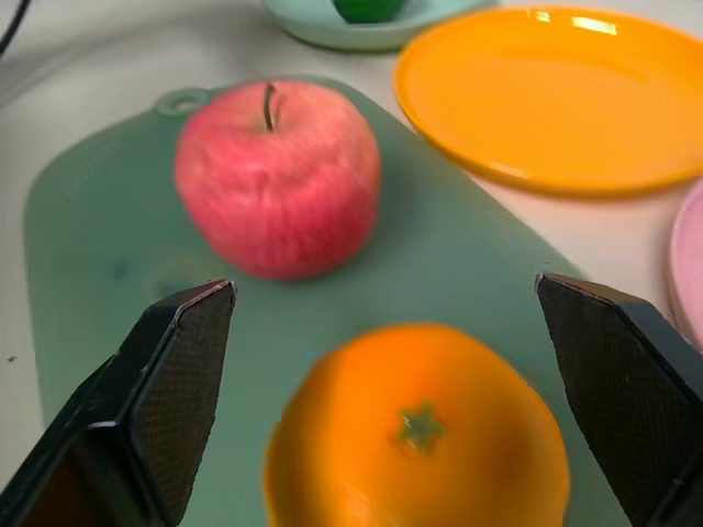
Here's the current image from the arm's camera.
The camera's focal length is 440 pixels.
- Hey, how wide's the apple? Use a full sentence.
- Measured across, the apple comes to 73 mm.
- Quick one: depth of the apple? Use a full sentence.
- The apple lies at roughly 142 mm from the camera.
